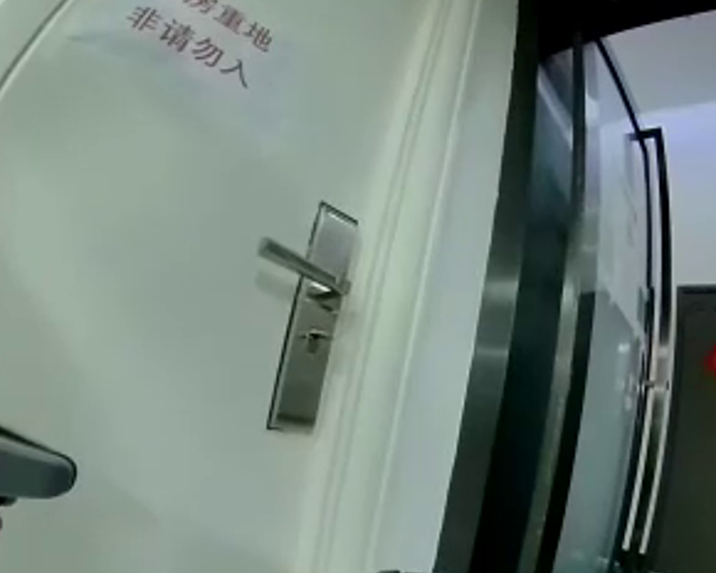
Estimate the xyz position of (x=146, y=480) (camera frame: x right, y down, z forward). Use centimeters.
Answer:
(-25.0, 20.5, 36.3)

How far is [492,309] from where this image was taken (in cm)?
74.8

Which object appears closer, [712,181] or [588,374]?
[588,374]

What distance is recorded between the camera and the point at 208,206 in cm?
47.5

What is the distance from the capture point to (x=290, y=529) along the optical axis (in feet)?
1.49

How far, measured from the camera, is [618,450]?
86.1 cm

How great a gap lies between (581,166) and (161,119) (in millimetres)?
807

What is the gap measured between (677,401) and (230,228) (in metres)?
3.37

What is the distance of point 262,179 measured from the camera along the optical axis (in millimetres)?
529

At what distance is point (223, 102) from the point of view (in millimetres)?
507

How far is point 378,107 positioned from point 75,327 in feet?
1.94

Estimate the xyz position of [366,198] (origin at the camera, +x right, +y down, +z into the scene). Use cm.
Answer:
(1.3, -14.6, 64.3)

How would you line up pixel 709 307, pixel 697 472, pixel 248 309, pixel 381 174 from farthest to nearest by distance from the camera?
pixel 709 307
pixel 697 472
pixel 381 174
pixel 248 309

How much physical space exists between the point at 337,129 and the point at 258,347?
14.65 inches

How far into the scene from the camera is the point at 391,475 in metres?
0.52

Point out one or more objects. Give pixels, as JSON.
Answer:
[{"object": "notice", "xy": [201, 33]}]

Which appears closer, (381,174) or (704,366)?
(381,174)

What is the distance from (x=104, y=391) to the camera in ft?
1.19
